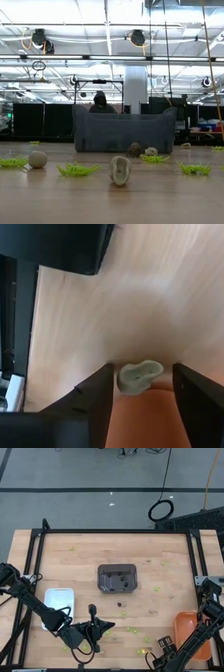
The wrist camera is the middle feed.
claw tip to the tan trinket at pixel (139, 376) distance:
0.006 m
